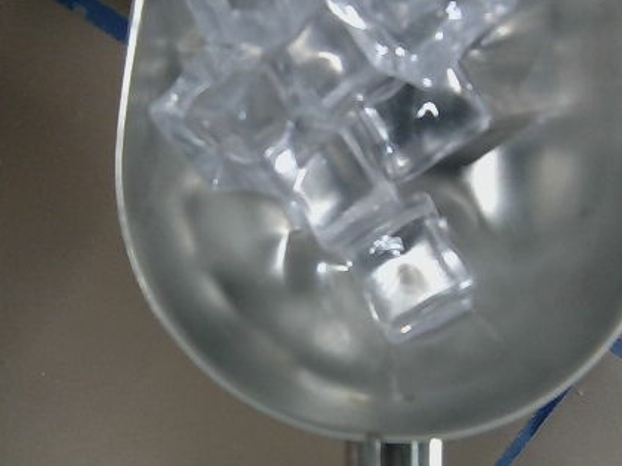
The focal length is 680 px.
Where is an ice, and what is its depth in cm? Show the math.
Pixel: (415, 280)
Edge pixels: (384, 222), (438, 326)
Apparent size = sqrt((438 - 384)**2 + (326 - 222)**2) = 117 px
Physical size ~ 2.3 cm
Depth = focal length * physical size / apparent size = 680 * 2.3 / 117 = 13.4 cm
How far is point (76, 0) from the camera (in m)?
0.278
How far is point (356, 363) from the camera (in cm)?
12.7
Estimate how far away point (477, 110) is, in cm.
14.1
